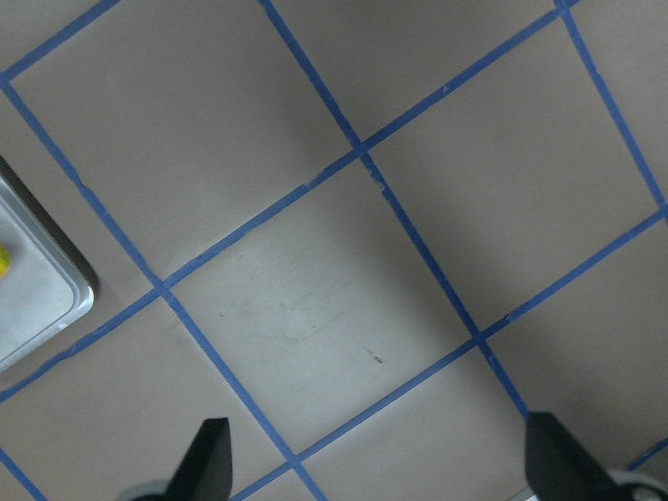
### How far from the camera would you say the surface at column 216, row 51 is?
17.9 inches

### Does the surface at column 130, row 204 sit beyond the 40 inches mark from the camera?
no

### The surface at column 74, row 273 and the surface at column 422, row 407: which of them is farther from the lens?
the surface at column 422, row 407

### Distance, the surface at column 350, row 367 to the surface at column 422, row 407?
3.6 inches

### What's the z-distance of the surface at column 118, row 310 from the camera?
19.2 inches

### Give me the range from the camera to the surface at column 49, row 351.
19.3 inches

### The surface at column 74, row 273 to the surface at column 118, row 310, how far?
2.2 inches

